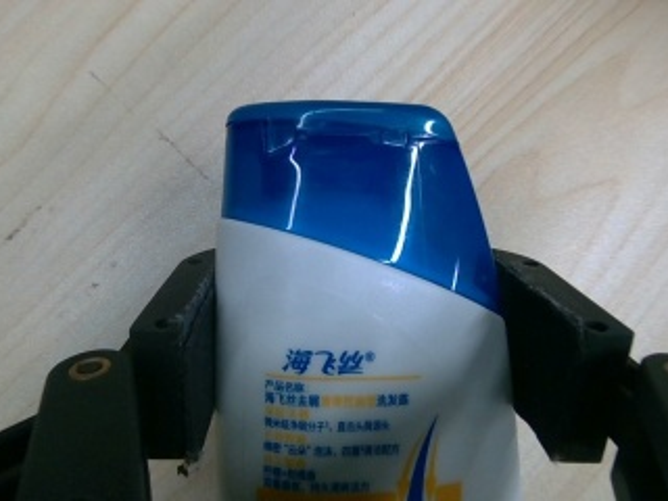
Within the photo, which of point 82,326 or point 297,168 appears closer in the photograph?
point 297,168

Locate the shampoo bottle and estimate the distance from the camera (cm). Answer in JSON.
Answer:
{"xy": [355, 314], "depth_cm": 6.3}

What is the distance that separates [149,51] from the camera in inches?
4.90

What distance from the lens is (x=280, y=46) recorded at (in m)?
0.126

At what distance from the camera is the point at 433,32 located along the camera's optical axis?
0.422 feet

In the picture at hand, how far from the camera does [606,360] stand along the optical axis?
6.7 cm

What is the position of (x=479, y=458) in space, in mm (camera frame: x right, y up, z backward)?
(21, -31, -68)

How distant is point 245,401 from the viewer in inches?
2.55

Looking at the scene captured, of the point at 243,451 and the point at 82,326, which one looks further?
the point at 82,326

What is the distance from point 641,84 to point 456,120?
2.14 inches

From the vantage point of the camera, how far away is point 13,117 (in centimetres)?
12.1

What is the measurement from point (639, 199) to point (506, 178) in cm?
3.8

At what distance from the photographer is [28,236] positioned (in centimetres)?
11.9

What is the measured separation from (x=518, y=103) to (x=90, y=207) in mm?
122

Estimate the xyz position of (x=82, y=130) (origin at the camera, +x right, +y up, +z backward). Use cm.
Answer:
(-6.9, 3.3, -12.2)

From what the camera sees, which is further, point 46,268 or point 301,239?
point 46,268

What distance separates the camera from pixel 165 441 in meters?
0.068
